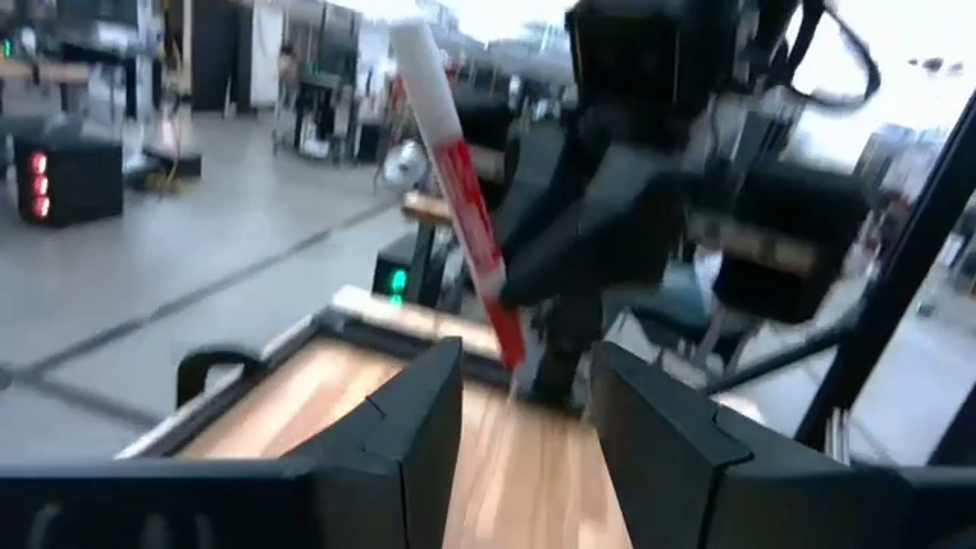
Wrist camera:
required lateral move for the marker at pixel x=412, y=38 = left
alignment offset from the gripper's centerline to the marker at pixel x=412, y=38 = 3.0cm left, 7.0cm up
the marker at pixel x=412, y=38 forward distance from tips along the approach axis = 4.3cm
